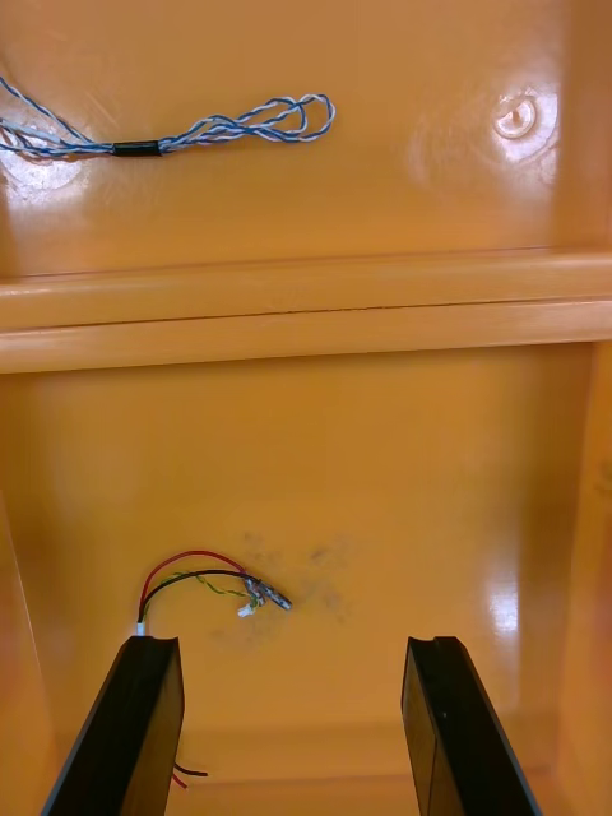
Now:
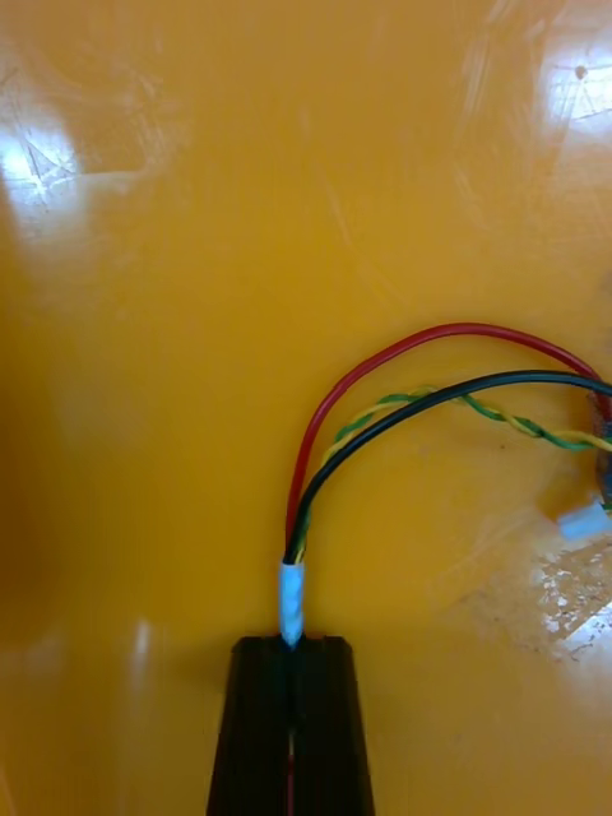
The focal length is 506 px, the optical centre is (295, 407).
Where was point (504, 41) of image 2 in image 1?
[204, 477]
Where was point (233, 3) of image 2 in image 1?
[126, 466]
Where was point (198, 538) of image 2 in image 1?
[118, 611]
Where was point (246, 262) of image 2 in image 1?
[132, 530]
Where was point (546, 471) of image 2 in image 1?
[233, 593]
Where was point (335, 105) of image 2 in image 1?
[157, 491]
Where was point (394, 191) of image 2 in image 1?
[176, 513]
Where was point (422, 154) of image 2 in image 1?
[183, 504]
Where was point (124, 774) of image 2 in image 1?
[91, 696]
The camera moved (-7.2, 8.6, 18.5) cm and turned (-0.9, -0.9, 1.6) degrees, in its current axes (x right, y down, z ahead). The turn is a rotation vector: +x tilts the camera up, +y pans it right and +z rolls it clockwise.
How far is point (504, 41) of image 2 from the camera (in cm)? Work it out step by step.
Match in image 1: (204, 477)
Lens distortion: too large to triangulate
Depth by eye: about 7.3 cm
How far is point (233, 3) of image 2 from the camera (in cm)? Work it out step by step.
Match in image 1: (126, 466)
Lens distortion: too large to triangulate
Depth by eye: about 7.1 cm
